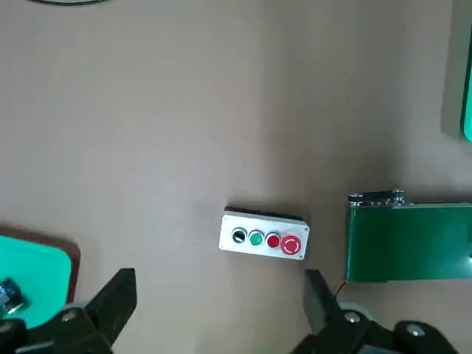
Q: Along the gripper's forward direction, how far do the fingertips have left to the green button at (256, 237)?
A: 38.2cm
Q: Along the gripper's forward direction, how far do the fingertips have left to the red mushroom stop button at (290, 245)?
A: 37.4cm
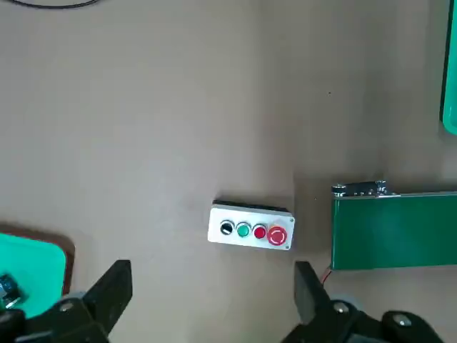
Q: Along the gripper's forward direction, how far do the fingertips have left to the green button at (243, 230)?
A: 38.2cm
Q: Along the gripper's forward direction, how far do the fingertips have left to the red mushroom stop button at (276, 235)?
A: 37.4cm
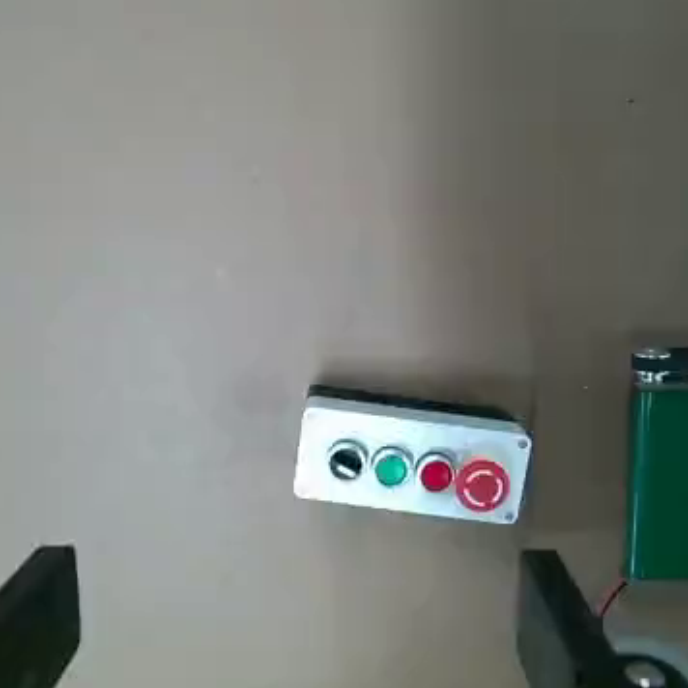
Q: Along the gripper's forward direction, how far do the fingertips have left to the red mushroom stop button at (484, 486)?
A: 37.4cm
Q: Along the gripper's forward direction, how far do the fingertips have left to the green button at (389, 470)?
A: 38.1cm
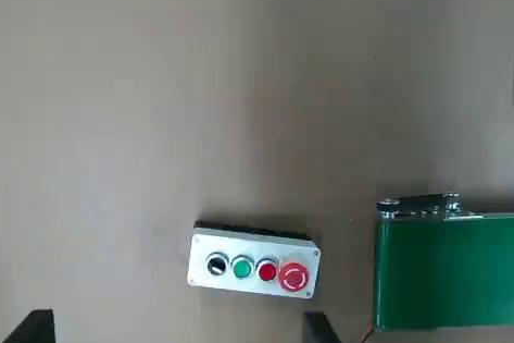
Q: Along the gripper's forward direction, how far do the fingertips have left to the green button at (241, 267)?
A: 38.1cm
Q: Along the gripper's forward direction, how far do the fingertips have left to the red mushroom stop button at (295, 276)?
A: 37.3cm
